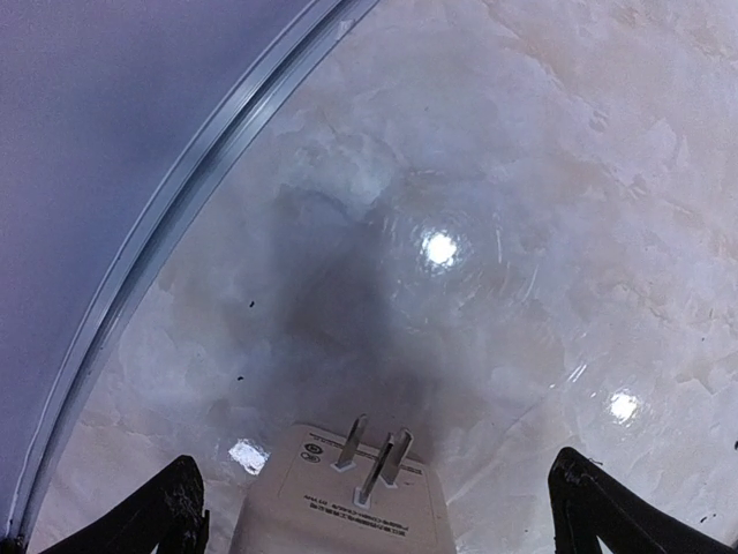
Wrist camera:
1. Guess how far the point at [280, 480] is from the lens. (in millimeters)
94mm from the camera.
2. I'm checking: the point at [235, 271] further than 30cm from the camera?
No
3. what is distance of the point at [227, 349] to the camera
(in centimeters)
Looks like 13.6cm.
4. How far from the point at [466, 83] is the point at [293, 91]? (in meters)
Straight line: 0.060m.
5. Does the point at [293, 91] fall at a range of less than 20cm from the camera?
Yes
